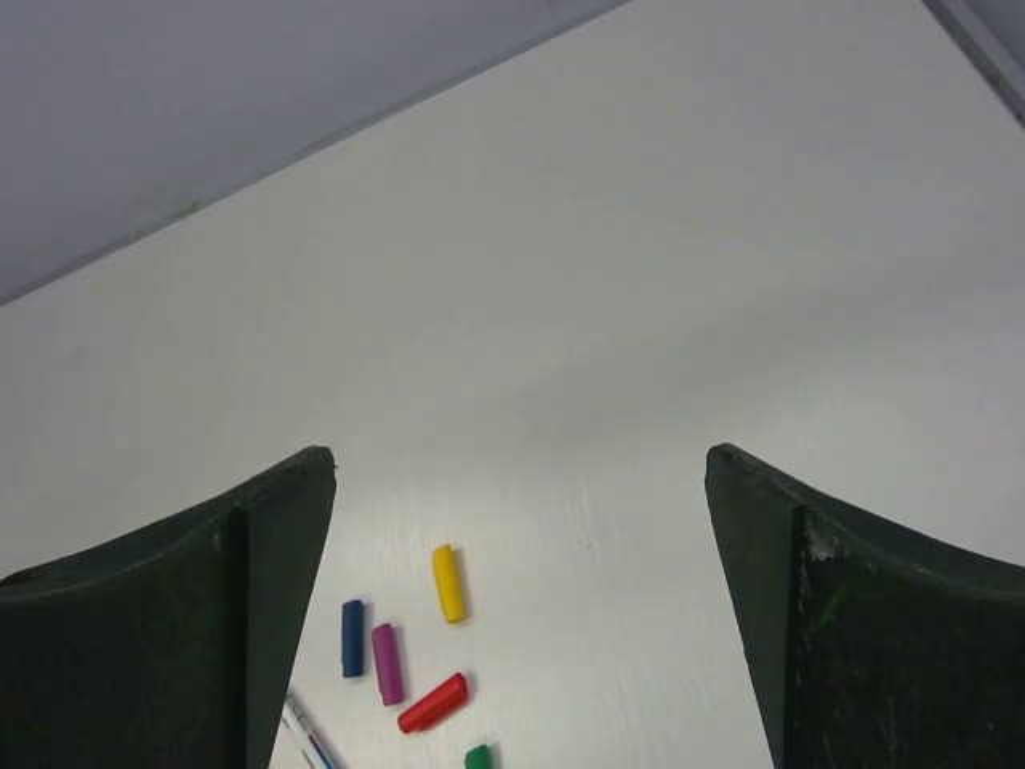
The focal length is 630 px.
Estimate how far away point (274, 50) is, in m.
0.509
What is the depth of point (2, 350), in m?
0.626
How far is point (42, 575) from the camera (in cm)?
7.5
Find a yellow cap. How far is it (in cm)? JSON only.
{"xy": [449, 583], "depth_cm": 34.9}
